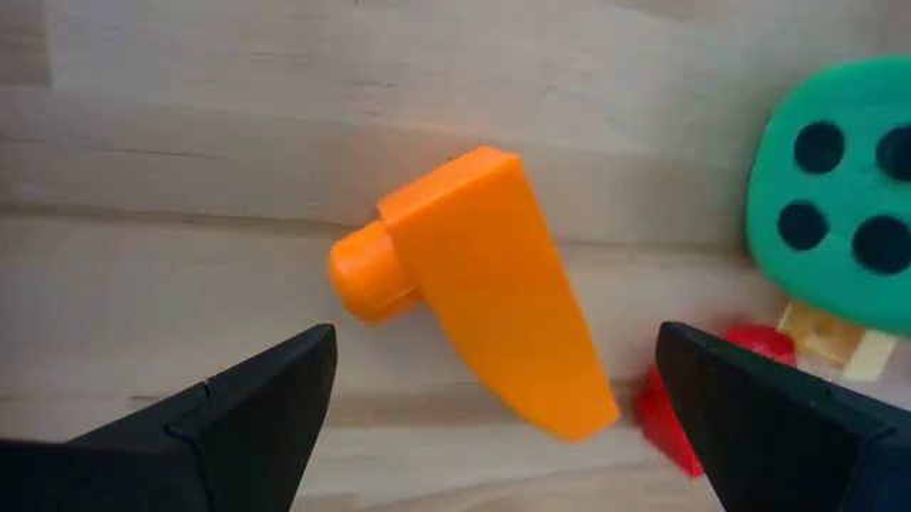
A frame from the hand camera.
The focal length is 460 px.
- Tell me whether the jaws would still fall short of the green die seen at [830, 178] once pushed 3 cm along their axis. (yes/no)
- Yes.
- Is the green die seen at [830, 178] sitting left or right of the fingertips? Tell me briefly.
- Pretty sure it's right.
